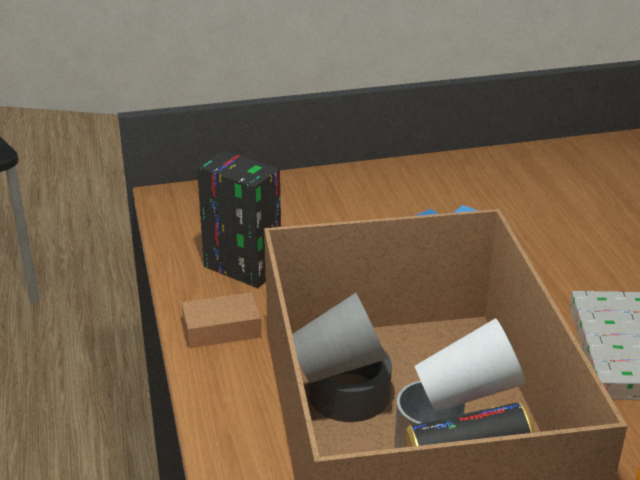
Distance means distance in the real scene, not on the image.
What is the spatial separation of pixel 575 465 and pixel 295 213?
0.735m

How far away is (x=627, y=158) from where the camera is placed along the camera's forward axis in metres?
1.776

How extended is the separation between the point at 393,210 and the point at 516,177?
0.778 ft

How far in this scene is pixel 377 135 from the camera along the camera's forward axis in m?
1.745

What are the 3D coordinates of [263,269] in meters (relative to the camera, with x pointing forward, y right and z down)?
(1.445, -0.079, 0.041)

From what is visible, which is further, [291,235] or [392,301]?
[392,301]

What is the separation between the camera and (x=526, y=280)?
121.1 cm

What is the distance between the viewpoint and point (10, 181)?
2.686m

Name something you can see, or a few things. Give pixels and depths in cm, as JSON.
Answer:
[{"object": "cup", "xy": [471, 368], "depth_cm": 108.1}]

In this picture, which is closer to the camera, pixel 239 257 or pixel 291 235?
pixel 291 235

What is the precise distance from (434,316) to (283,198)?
0.390 m

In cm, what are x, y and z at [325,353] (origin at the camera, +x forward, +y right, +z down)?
(116.5, 0.6, 12.8)

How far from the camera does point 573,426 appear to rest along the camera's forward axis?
1101mm

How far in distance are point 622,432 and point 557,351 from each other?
0.164 metres

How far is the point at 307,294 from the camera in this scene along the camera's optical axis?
1.325 m

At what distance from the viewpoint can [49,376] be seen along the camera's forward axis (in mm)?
2636

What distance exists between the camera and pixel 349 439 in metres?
1.195

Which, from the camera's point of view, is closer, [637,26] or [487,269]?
[487,269]
